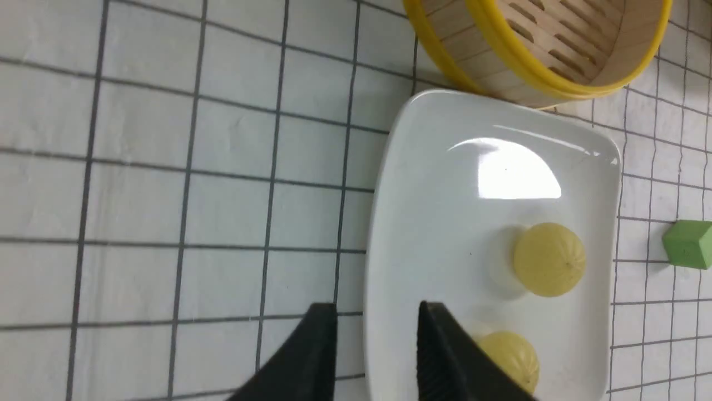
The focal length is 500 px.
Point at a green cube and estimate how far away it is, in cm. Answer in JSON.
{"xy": [688, 235], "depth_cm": 48.2}
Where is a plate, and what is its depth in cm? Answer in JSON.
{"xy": [495, 169], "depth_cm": 38.1}
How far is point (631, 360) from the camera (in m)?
0.480
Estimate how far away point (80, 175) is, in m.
0.250
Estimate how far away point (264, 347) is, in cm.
29.6
